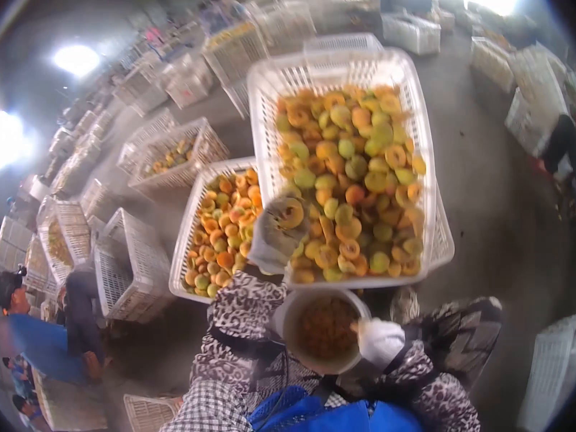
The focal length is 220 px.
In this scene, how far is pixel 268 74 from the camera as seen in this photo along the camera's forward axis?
0.43 meters

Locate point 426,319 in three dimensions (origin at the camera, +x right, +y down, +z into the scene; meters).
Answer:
(0.340, 0.247, 0.417)

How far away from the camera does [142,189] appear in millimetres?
1050

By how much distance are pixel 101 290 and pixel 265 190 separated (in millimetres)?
1051

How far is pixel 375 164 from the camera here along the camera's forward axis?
0.45m

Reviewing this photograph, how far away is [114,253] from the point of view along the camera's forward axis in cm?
104.9

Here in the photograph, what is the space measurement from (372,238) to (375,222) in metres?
0.04

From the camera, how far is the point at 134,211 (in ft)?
5.10

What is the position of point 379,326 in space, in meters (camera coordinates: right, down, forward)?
(0.181, 0.215, 0.369)

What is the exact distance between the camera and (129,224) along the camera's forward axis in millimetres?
929

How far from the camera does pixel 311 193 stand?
0.51m

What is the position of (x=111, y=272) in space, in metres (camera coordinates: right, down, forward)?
(-1.000, 0.315, 0.925)

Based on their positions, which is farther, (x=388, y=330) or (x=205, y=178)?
(x=205, y=178)

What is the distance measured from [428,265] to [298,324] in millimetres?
510

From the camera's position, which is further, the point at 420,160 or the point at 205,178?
the point at 205,178

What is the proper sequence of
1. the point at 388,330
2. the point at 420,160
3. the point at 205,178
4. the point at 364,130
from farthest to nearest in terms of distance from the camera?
1. the point at 205,178
2. the point at 364,130
3. the point at 420,160
4. the point at 388,330

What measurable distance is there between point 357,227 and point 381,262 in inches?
3.72

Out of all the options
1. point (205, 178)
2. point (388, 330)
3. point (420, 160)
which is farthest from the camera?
point (205, 178)

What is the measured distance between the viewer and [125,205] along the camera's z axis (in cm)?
147.4

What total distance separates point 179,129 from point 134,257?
90.0 cm

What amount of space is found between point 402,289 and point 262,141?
2.128 feet

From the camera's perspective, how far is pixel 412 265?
17.02 inches
